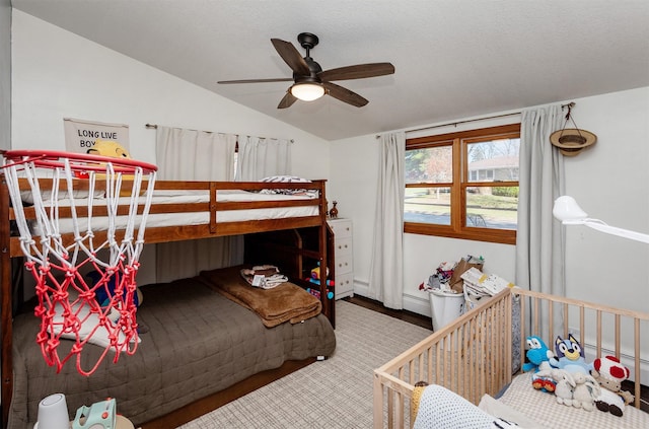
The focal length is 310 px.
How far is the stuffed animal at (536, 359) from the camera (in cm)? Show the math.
Endpoints: (536, 335), (541, 391)
Real size ≈ 33.4 cm
Apparent size = √((541 - 536)² + (391 - 335)²) = 56 px
Depth = focal length · real size / apparent size = 310 · 33.4 / 56 = 184.9 cm
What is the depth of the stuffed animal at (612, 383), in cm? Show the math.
Endpoints: (609, 355), (617, 416)
Real size ≈ 32.5 cm
Apparent size = √((617 - 609)² + (416 - 355)²) = 62 px
Depth = focal length · real size / apparent size = 310 · 32.5 / 62 = 162.5 cm
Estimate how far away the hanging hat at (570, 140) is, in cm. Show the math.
Endpoints: (549, 139), (597, 139)
Real size ≈ 38.5 cm
Apparent size = 597 - 549 = 48 px
Depth = focal length · real size / apparent size = 310 · 38.5 / 48 = 248.6 cm
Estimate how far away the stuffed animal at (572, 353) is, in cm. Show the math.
Endpoints: (550, 364), (590, 364)
Real size ≈ 23.1 cm
Apparent size = 590 - 550 = 40 px
Depth = focal length · real size / apparent size = 310 · 23.1 / 40 = 179.0 cm
